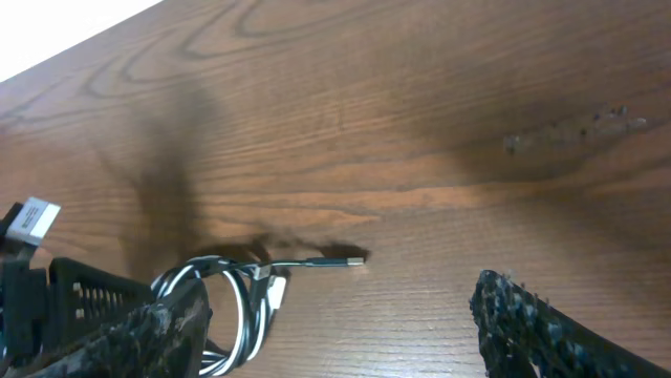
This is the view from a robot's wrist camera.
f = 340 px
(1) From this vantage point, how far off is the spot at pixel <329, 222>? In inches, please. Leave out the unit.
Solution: 11.5
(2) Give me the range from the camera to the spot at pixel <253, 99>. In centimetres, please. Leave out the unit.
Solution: 36.3
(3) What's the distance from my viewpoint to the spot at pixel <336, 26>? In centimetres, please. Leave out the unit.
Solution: 33.9
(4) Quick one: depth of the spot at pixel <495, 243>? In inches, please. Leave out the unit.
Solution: 9.2
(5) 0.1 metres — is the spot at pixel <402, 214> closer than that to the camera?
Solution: No.
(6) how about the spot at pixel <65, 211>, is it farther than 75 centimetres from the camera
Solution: No.
